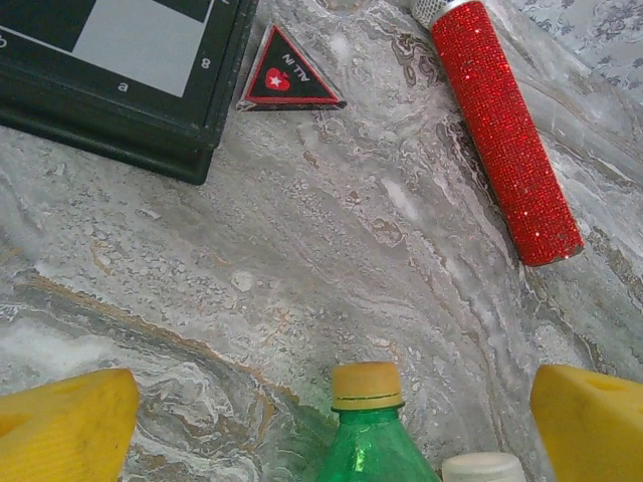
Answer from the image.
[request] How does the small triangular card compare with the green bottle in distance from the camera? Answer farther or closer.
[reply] farther
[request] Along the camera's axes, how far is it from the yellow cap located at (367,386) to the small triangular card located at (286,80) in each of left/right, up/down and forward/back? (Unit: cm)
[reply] left 4.0 cm, up 15.3 cm and forward 6.6 cm
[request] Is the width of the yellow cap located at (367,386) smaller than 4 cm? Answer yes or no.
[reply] yes
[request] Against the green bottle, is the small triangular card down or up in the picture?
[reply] up
